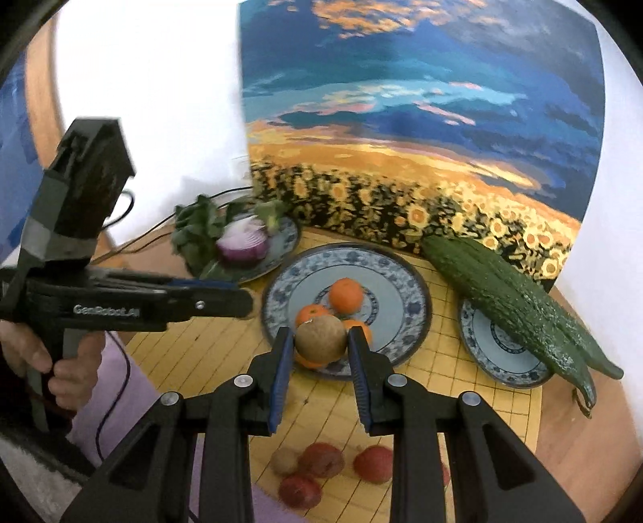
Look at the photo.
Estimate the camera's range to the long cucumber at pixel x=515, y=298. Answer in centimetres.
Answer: 18.2 cm
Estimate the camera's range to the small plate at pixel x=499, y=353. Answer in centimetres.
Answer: 19.1 cm
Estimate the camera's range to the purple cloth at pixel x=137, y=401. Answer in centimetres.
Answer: 17.9 cm
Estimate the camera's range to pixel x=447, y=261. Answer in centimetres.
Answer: 23.1 cm
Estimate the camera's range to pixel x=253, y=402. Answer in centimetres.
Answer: 7.1 cm
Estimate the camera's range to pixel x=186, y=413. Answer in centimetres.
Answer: 6.2 cm
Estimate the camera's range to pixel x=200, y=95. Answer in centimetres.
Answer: 31.3 cm
